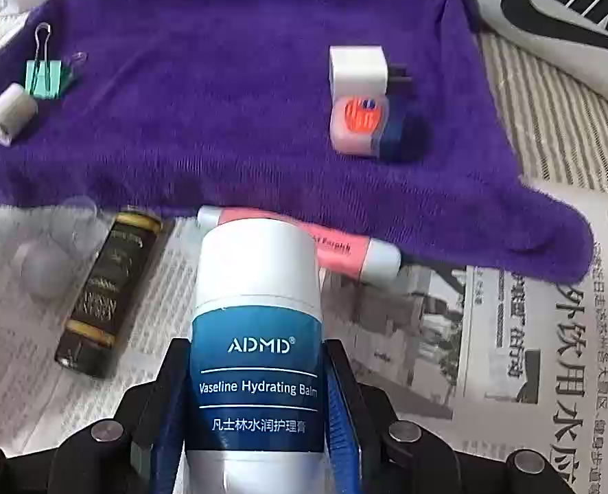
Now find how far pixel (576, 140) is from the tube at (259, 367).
23.6 centimeters

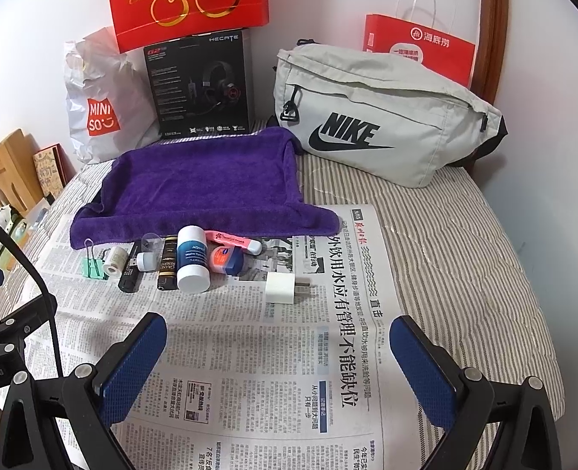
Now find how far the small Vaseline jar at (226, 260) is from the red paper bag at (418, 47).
51.4 centimeters

